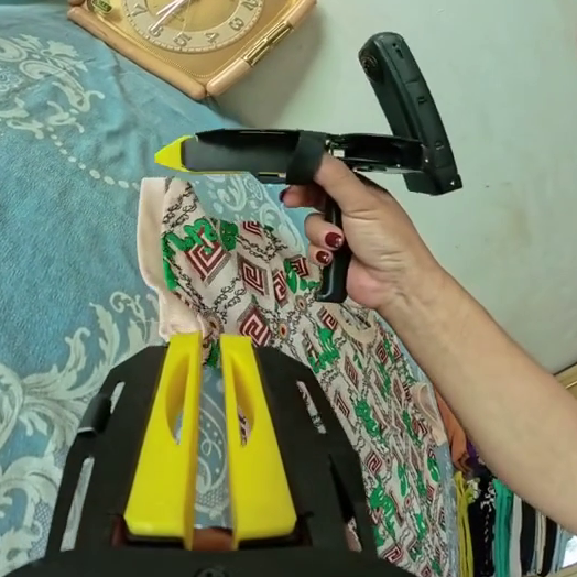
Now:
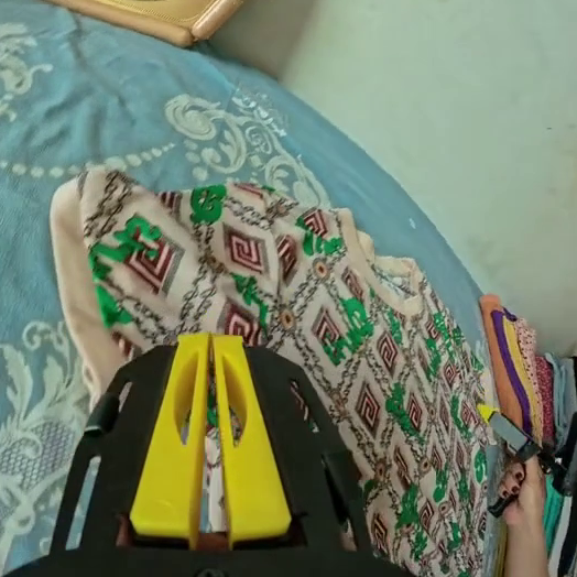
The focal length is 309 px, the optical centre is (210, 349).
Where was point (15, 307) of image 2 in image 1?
[103, 278]
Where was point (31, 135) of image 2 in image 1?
[99, 149]
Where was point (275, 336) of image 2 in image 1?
[276, 341]
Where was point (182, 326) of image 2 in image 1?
[214, 311]
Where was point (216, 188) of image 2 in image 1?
[229, 224]
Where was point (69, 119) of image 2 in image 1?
[125, 144]
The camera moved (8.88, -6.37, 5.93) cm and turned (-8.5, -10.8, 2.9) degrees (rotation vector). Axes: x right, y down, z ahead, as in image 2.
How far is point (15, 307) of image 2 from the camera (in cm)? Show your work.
Same point in image 1: (103, 278)
Lens distortion: too large to triangulate
Depth ~ 18.9 cm
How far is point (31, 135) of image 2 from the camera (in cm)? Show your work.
Same point in image 1: (99, 149)
Lens distortion: too large to triangulate
Depth ~ 22.9 cm
